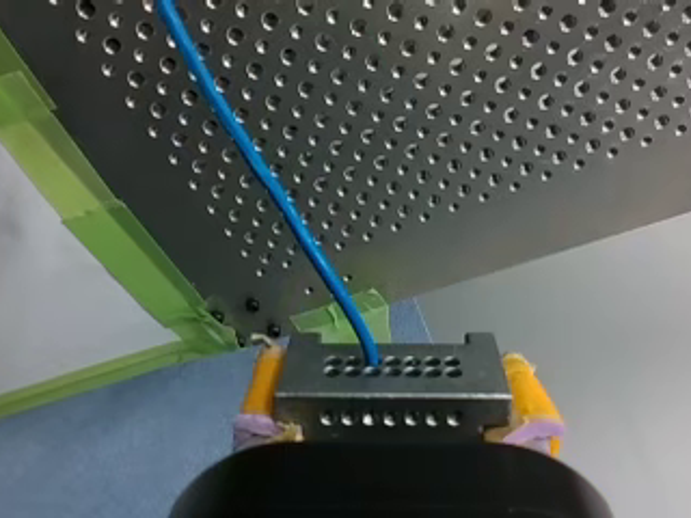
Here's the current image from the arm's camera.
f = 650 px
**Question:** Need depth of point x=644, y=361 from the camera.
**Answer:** 76.5 centimetres.

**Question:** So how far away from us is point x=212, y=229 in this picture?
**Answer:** Roughly 42.8 centimetres.

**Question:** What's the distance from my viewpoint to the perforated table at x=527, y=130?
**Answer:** It's 37.7 centimetres away.

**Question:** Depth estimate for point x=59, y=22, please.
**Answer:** Somewhere near 33.8 centimetres.

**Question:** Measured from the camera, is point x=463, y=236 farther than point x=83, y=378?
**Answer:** No

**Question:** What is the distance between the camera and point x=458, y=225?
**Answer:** Maybe 42.6 centimetres.

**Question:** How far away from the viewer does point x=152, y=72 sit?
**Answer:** 35.5 centimetres, roughly.

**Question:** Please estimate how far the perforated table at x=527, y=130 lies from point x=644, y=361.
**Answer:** It's about 50.5 centimetres.

